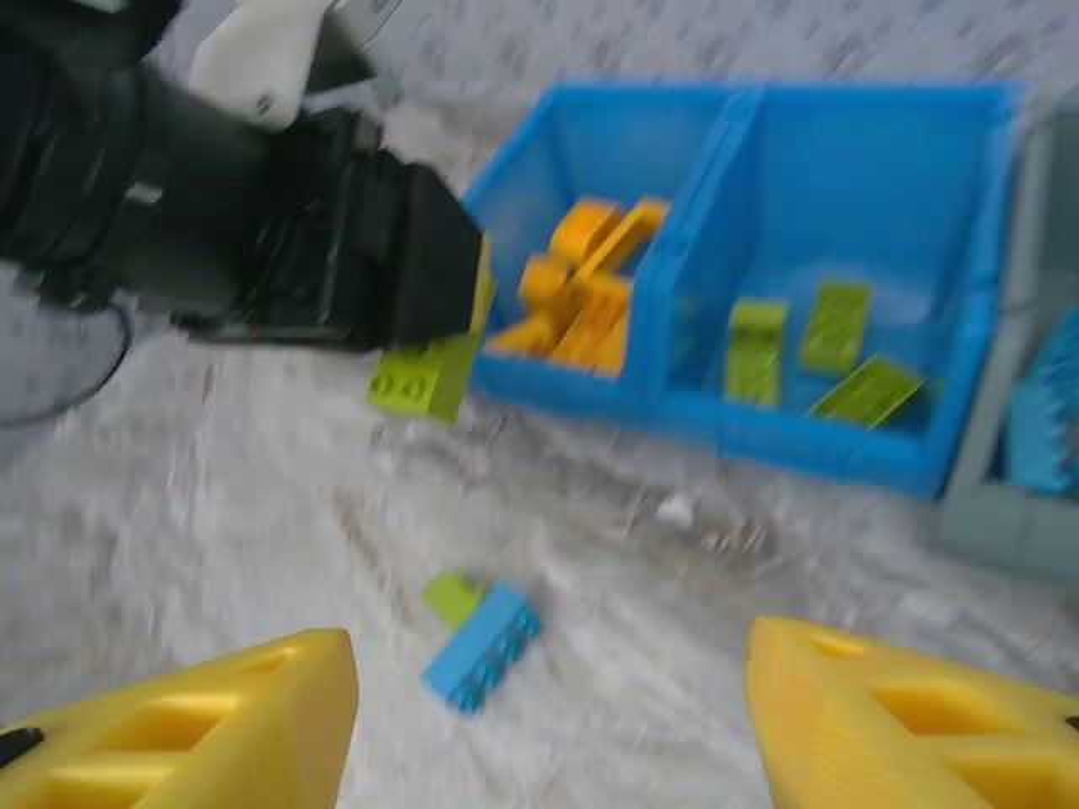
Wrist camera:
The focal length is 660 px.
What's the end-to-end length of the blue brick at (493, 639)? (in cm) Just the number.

6.0

